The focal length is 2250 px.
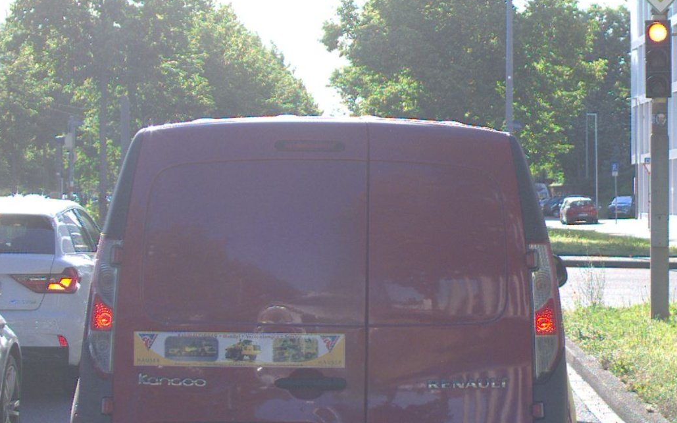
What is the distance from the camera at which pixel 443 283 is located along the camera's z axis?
750cm

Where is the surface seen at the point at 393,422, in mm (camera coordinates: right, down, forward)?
(180, 695, 7464)

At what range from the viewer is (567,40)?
6624 cm

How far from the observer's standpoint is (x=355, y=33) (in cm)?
6960

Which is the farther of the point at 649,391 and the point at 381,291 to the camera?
the point at 649,391

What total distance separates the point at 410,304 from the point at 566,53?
6198 cm

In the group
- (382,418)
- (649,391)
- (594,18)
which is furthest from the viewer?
(594,18)

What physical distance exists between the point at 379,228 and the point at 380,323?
312 millimetres

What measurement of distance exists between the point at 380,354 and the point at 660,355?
11040 millimetres

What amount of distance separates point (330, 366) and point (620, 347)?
12.3 metres

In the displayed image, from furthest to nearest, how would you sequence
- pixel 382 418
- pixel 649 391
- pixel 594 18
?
pixel 594 18
pixel 649 391
pixel 382 418

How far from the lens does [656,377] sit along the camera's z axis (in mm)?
16481

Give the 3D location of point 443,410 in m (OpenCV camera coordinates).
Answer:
(0.35, 0.66, 7.48)

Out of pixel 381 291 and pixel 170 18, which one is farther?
pixel 170 18

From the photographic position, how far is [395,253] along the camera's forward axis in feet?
24.7

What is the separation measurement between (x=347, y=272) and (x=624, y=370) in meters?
10.6

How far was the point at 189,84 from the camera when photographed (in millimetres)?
71718

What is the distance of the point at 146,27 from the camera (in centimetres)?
6788

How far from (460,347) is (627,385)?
372 inches

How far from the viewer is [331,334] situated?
24.5 feet

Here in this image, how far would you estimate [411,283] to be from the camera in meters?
7.50

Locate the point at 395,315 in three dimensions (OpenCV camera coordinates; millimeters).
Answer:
(191, 344, 7505)

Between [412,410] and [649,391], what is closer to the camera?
[412,410]
